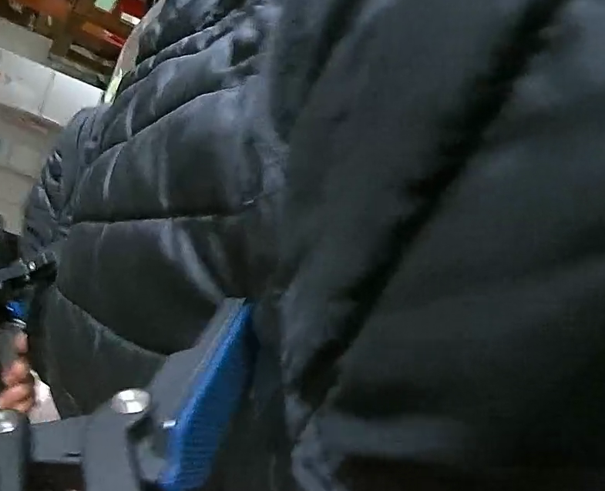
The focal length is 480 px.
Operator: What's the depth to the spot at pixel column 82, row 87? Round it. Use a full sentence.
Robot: The range from the camera to the spot at pixel column 82, row 87 is 13 ft.
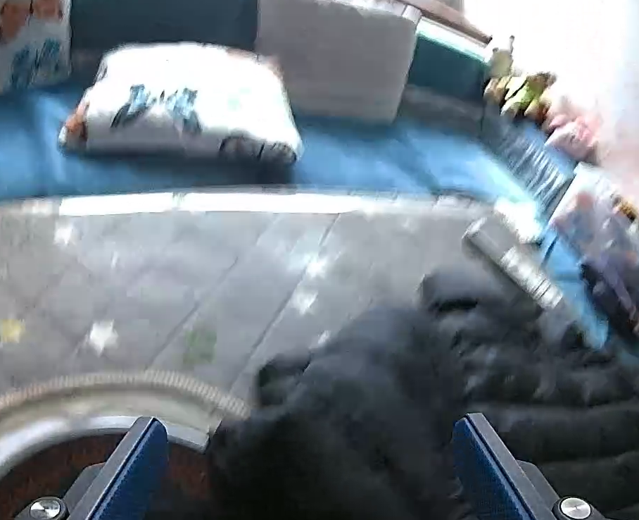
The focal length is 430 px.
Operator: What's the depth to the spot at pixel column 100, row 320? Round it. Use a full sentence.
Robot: The range from the camera to the spot at pixel column 100, row 320 is 1 ft.
